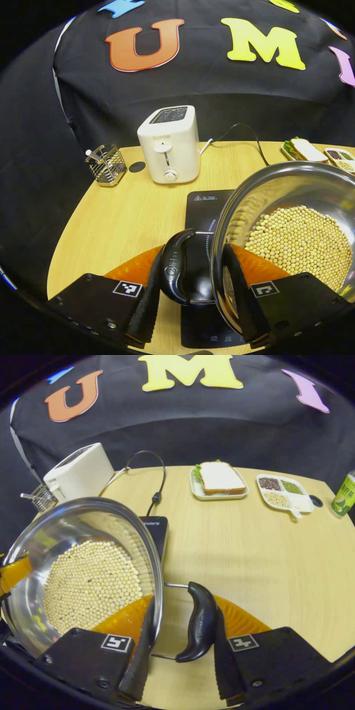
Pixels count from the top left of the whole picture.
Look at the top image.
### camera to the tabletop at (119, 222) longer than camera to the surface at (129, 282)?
yes

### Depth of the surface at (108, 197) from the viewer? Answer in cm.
36.8 centimetres

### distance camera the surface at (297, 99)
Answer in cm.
41.2 centimetres

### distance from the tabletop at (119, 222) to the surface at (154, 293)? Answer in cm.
25.8 centimetres

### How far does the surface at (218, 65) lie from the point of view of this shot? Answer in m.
0.397 metres

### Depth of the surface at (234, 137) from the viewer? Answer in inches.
22.0 inches

